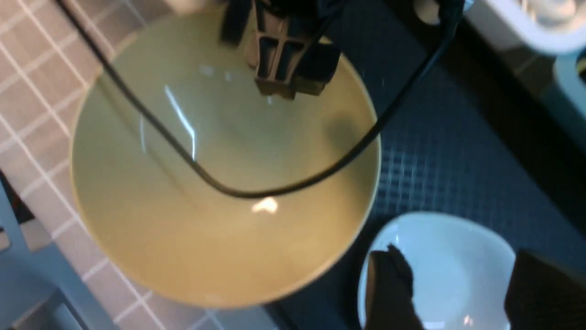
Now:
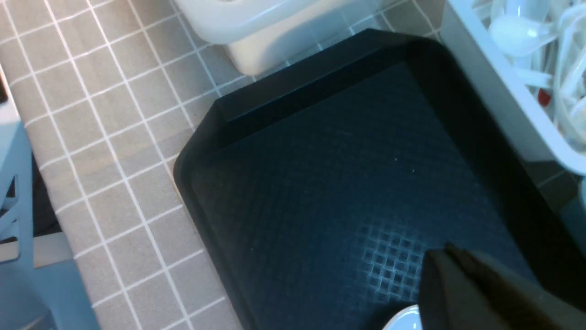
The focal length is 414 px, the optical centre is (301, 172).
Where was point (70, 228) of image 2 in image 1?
[39, 209]
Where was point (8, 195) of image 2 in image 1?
out of view
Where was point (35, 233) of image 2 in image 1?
[19, 221]
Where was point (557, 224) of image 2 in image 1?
[537, 111]
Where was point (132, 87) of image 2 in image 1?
[64, 50]
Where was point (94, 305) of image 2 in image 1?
[83, 279]
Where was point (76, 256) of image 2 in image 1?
[53, 236]
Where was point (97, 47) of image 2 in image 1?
[18, 14]
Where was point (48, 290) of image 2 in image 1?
[51, 269]
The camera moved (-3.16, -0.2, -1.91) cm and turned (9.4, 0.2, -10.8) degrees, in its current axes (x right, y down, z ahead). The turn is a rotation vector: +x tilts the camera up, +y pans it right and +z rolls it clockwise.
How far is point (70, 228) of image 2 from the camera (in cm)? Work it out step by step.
In image 1: (39, 209)
Lens distortion: small
Without the rotation = (39, 209) rotated by (-9.4, -0.2, 10.8) degrees = (23, 227)
Parallax in x = 23 - 70 = -47 px
Pixels from centre = 23 - 301 = -278 px
Depth = (focal length × move right - pixels from centre × move ahead) / parallax = (414 × (-3.16) - (-278) × (-1.91)) / (-47) = (-1308.24 - 530.98) / (-47) = -1839.22 / (-47) = 39.1 cm
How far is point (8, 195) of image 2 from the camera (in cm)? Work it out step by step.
In image 1: out of view, so can't triangulate
Depth by eye ≈ 48.3 cm
